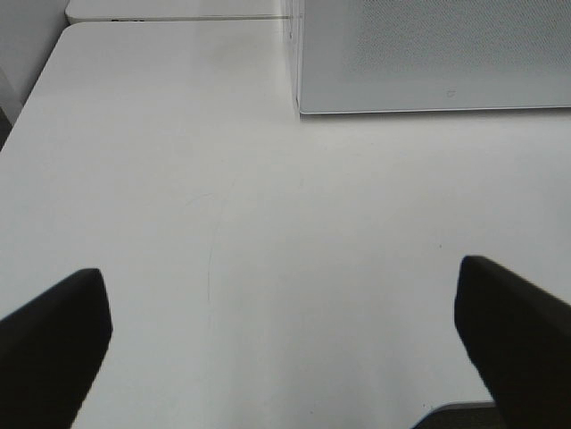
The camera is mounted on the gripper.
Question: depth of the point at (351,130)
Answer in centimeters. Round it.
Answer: Close to 53 cm.

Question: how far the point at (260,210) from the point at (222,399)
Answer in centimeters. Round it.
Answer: 18 cm or so.

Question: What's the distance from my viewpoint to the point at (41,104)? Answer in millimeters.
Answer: Somewhere near 573 mm.

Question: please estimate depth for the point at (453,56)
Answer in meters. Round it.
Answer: Somewhere near 0.48 m.

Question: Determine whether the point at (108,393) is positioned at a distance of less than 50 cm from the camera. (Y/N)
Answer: Y

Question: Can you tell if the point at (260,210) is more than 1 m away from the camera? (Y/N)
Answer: N

